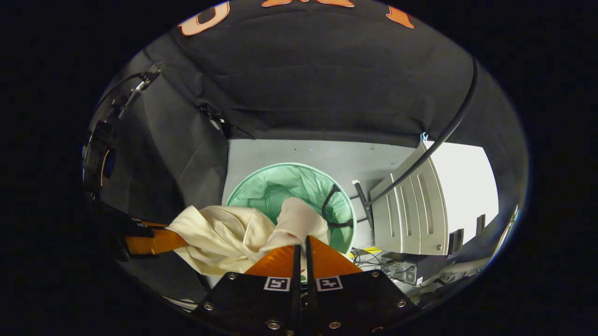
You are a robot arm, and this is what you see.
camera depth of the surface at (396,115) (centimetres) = 76.0
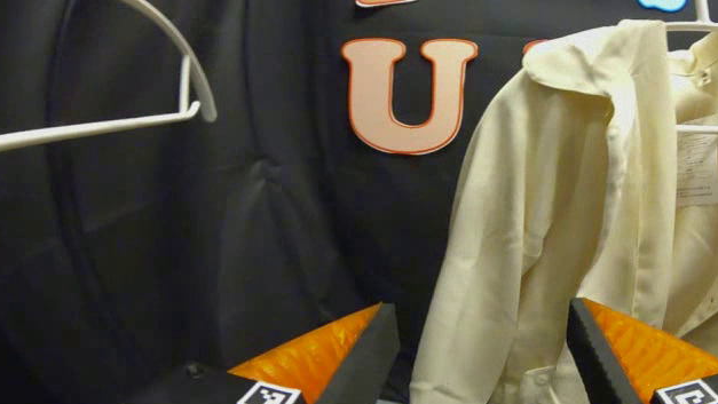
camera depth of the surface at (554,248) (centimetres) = 29.1
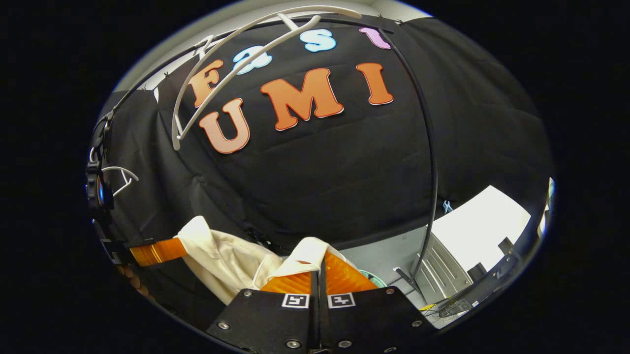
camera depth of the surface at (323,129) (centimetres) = 78.8
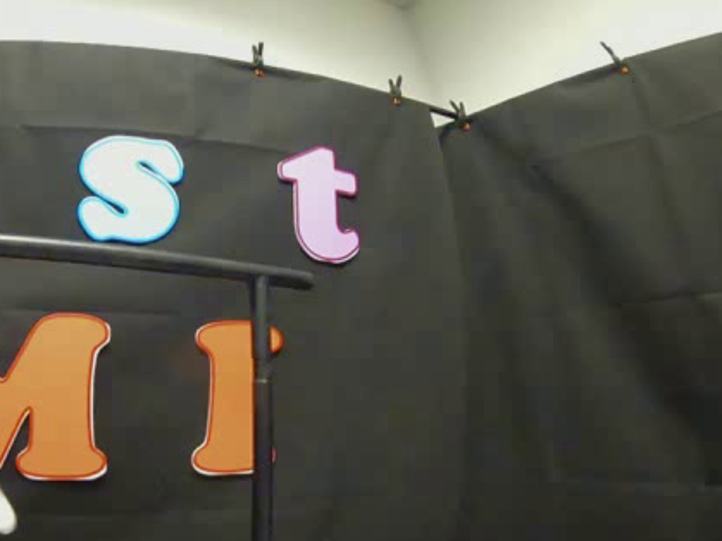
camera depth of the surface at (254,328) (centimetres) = 47.3
